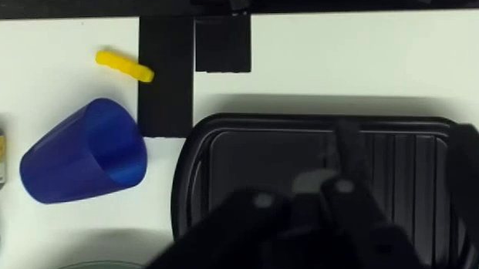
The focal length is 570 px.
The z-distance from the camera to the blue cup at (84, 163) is 441 mm.
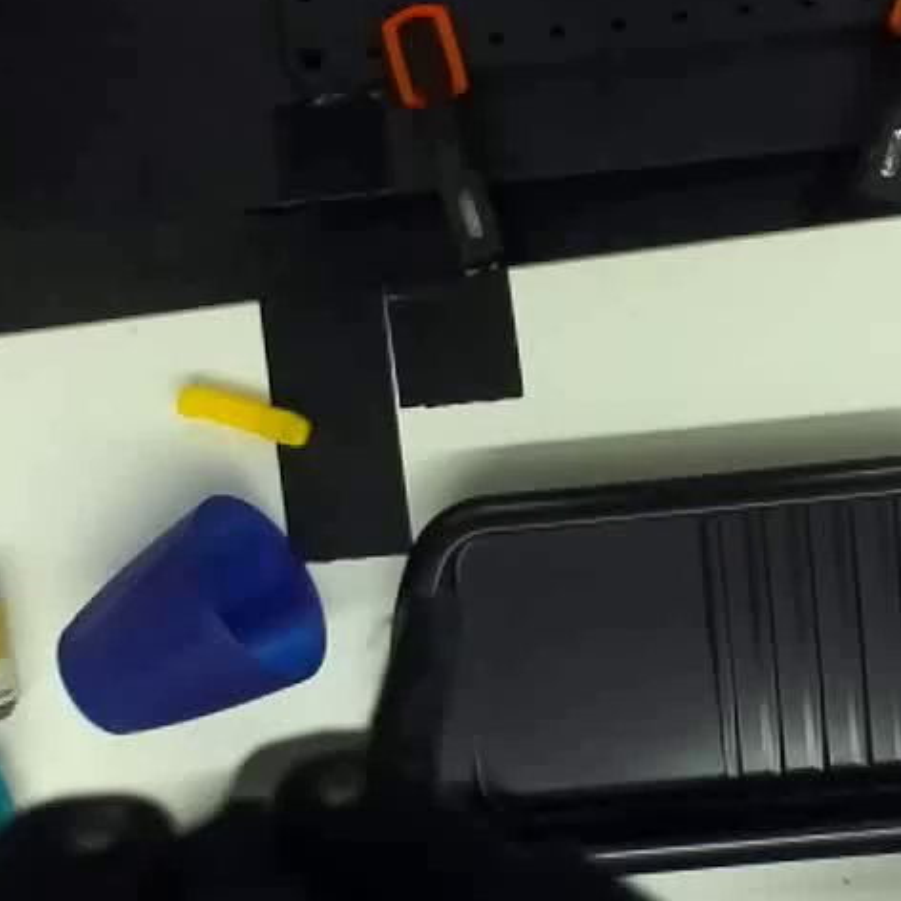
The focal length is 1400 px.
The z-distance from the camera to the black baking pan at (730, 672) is 558 mm.
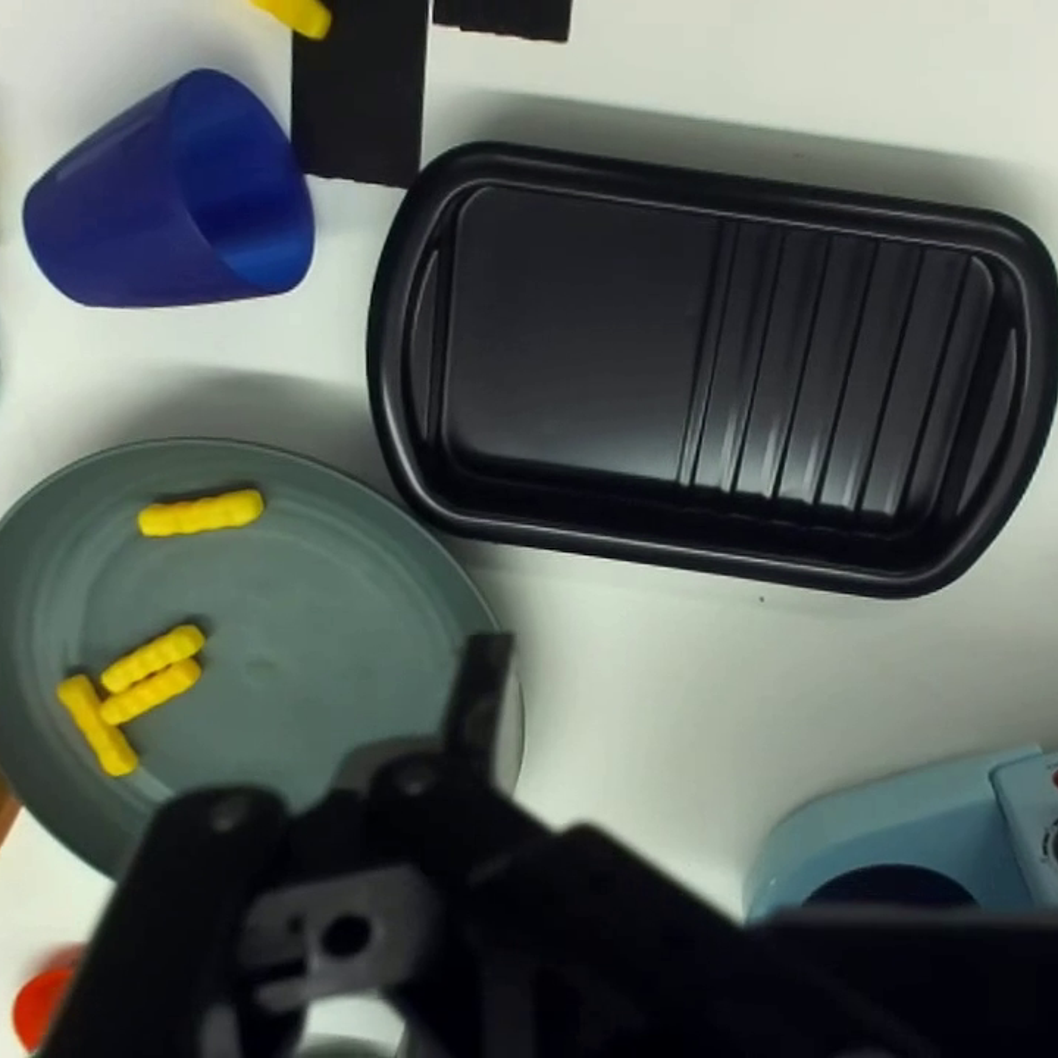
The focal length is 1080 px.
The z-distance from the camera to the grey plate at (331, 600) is 481 mm.
